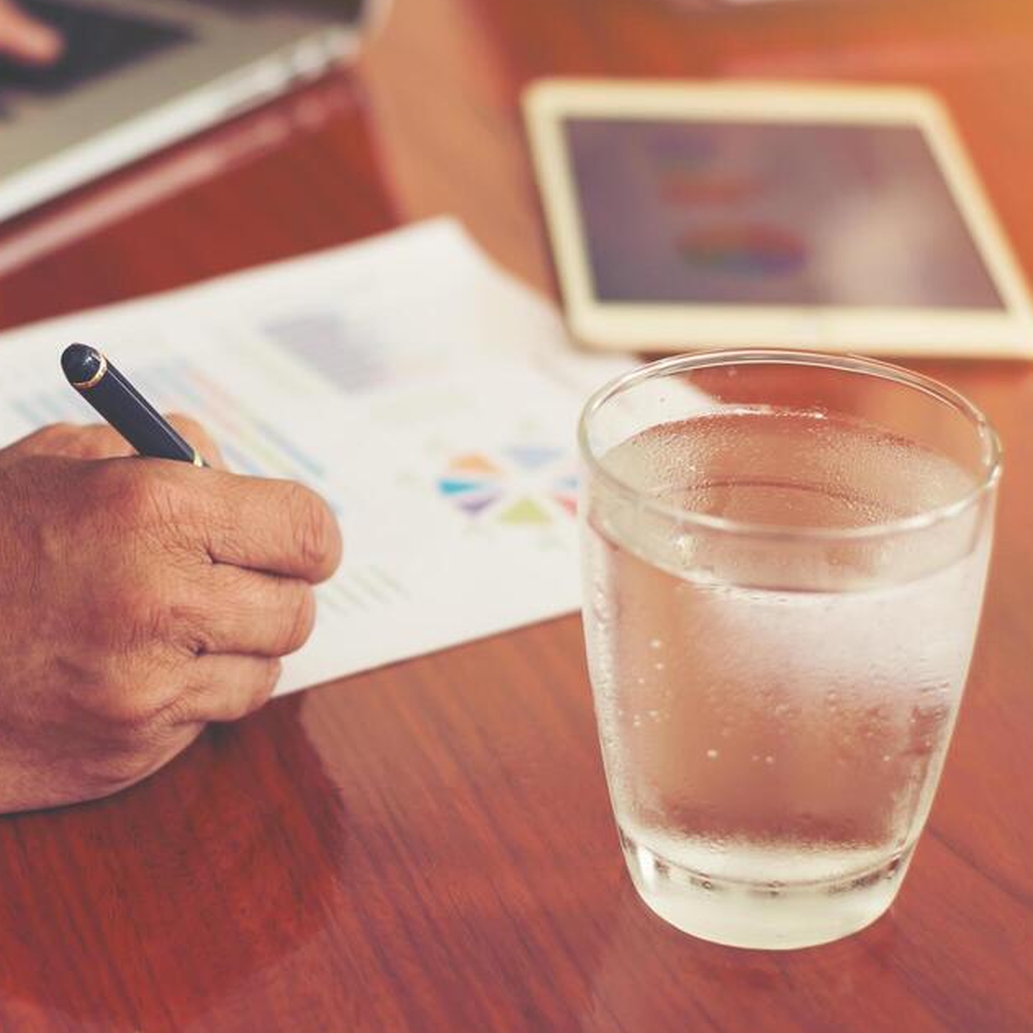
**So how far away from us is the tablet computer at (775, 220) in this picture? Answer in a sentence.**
The estimated depth of the tablet computer at (775, 220) from the camera is 876 mm.

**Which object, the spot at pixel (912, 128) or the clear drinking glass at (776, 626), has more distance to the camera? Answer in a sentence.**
Of the two, the spot at pixel (912, 128) and the clear drinking glass at (776, 626), the farther is the spot at pixel (912, 128).

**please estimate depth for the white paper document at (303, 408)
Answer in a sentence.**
In camera coordinates, the white paper document at (303, 408) has a depth of 805 mm.

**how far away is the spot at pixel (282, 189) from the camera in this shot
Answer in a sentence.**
Relative to the camera, the spot at pixel (282, 189) sits at a depth of 926 mm.

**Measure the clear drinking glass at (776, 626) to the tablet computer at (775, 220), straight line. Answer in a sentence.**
The Euclidean distance from the clear drinking glass at (776, 626) to the tablet computer at (775, 220) measures 285 mm.

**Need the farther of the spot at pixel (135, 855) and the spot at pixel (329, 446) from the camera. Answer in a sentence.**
Measured from the camera, the farther of the spot at pixel (135, 855) and the spot at pixel (329, 446) is the spot at pixel (329, 446).

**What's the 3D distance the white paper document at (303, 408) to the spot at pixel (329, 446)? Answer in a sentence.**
A straight line from the white paper document at (303, 408) to the spot at pixel (329, 446) would be 20 mm long.

